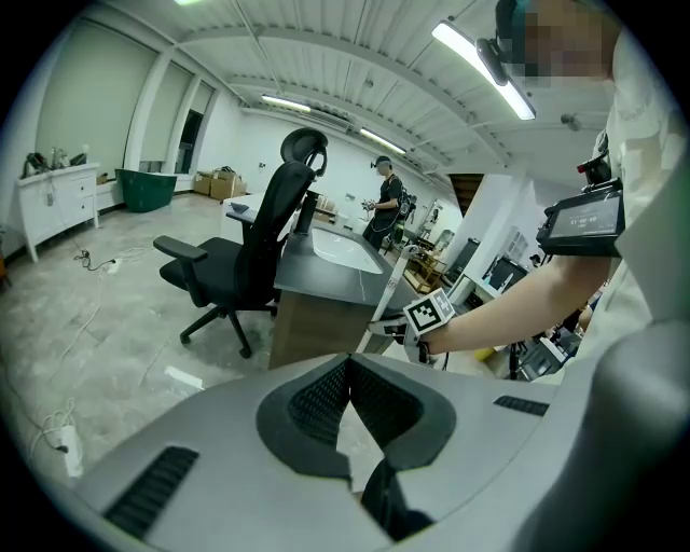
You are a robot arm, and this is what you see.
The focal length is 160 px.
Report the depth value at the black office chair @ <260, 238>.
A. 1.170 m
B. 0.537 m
B

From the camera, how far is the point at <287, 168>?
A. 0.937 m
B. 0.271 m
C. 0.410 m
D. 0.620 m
C

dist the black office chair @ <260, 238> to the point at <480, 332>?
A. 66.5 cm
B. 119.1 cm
A

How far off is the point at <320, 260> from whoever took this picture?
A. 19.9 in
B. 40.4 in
A

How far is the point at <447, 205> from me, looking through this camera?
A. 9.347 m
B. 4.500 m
B

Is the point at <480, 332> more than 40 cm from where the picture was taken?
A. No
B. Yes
A

